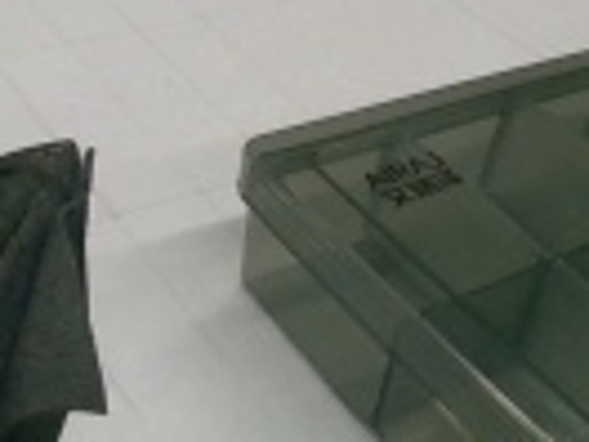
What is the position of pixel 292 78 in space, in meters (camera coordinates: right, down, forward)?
(-0.002, -0.080, 0.537)

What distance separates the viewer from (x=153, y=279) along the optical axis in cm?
39.2

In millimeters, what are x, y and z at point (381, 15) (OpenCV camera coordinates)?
(55, -132, 616)

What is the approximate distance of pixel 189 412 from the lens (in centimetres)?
34.2

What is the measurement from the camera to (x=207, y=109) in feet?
1.64

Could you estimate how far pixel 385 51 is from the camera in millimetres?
579

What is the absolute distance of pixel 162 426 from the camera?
13.19 inches

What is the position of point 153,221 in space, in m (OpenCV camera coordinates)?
(-0.062, 0.000, 0.421)

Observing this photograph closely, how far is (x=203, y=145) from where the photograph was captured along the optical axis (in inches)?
18.58

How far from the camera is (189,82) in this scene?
518mm

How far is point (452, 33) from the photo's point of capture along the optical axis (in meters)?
0.61

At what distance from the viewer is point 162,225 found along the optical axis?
420 mm
